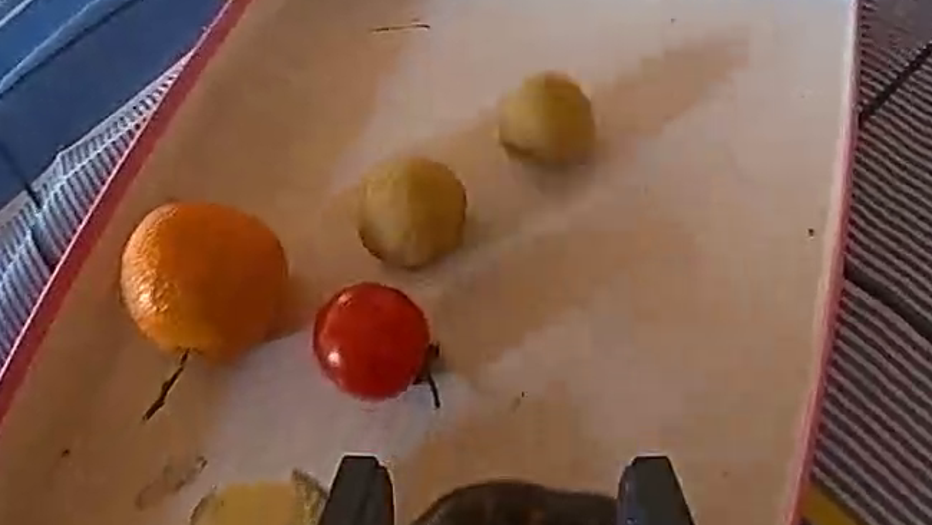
**In a horizontally flipped, selfie-style version of this photo, is the orange seen at (x=207, y=270) on the right or left?**
Right

**Counting pixel columns from the left edge, does the orange seen at (x=207, y=270) sit in a higher-numbered column than the brown-yellow round fruit seen at (x=415, y=198)?**
No

